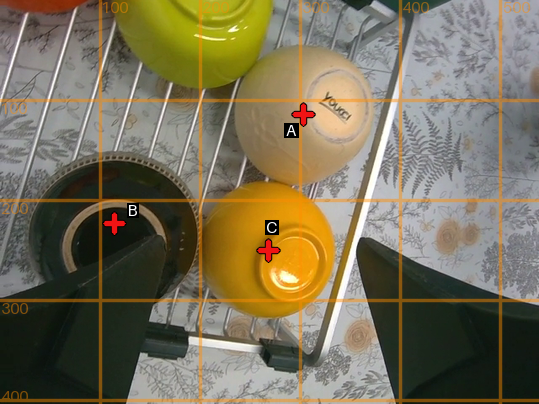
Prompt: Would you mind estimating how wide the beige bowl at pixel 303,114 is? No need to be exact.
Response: 10 cm

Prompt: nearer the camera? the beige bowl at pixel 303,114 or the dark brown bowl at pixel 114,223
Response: the dark brown bowl

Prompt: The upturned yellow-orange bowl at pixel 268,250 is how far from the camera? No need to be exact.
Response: 22 cm

